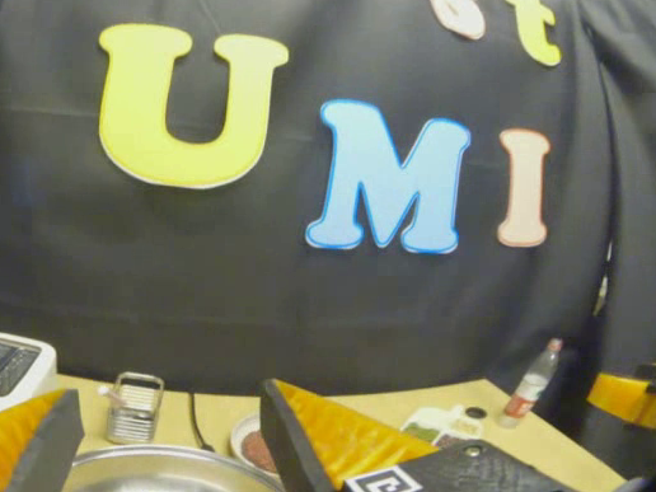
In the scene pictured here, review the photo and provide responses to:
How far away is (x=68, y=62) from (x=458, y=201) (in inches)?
35.22

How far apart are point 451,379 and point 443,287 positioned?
31.9cm

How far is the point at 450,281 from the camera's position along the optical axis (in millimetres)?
965

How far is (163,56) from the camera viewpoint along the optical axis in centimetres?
62.2

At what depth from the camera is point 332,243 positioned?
0.83 meters

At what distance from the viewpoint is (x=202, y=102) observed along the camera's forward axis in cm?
67.6

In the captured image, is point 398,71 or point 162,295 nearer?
point 162,295

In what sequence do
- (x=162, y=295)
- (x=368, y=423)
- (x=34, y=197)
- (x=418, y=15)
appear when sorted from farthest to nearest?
(x=418, y=15)
(x=162, y=295)
(x=34, y=197)
(x=368, y=423)

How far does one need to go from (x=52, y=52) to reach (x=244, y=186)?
47.7 centimetres

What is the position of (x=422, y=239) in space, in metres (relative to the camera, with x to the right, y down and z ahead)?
(0.217, -0.011, 0.909)

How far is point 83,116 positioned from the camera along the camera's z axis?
589 millimetres

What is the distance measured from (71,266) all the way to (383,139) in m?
0.69

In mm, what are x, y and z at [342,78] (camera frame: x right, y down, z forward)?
(51, -381, 777)

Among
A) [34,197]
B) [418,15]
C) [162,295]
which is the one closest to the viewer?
[34,197]

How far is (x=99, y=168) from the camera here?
62.3 cm

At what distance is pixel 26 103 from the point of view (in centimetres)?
53.7

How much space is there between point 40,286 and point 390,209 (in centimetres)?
73.0

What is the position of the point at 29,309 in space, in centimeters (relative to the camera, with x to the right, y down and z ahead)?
(-55.0, 16.2, 61.8)

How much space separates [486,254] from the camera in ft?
3.24

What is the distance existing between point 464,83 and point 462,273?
503mm

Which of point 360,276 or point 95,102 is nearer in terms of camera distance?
point 95,102

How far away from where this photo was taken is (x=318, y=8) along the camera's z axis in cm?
73.3
